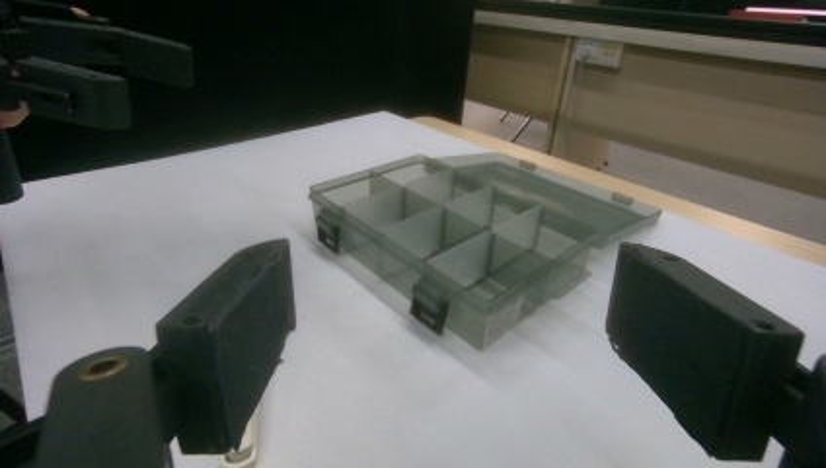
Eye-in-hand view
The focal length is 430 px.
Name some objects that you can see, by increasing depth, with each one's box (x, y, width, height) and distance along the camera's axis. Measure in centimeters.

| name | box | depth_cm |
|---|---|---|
| gray plastic compartment box | [310, 154, 350, 195] | 29.3 |
| white power outlet | [575, 37, 48, 31] | 156.3 |

